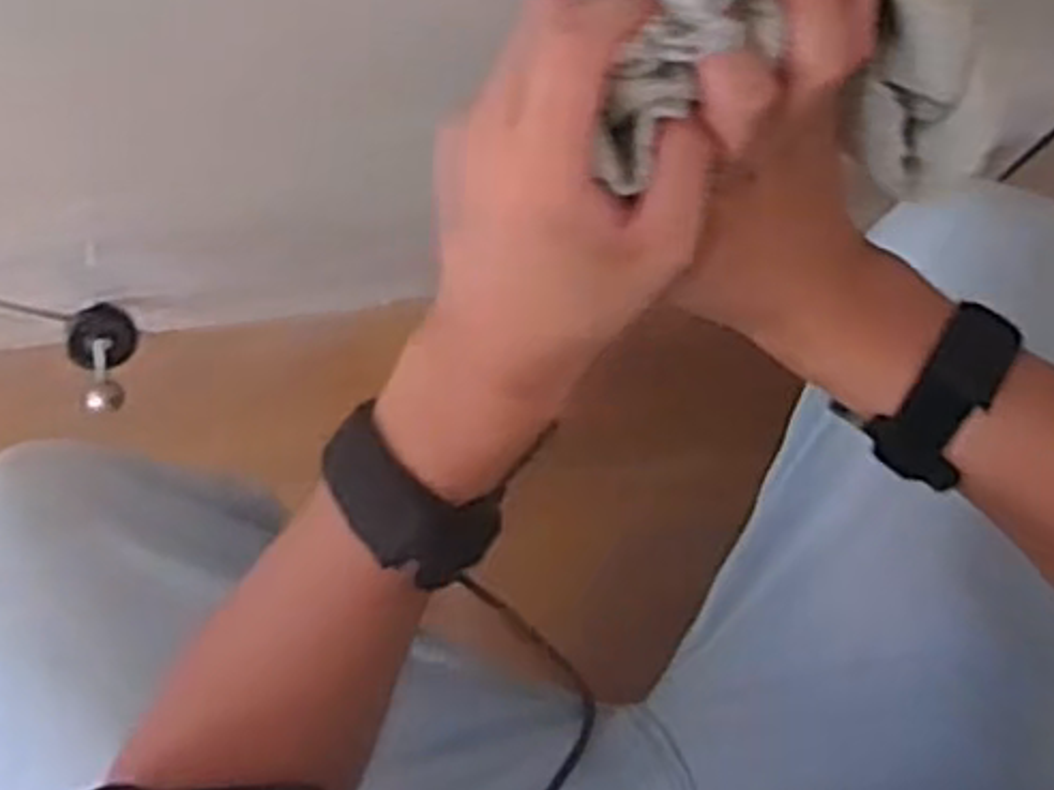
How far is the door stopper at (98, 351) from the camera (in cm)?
77.1
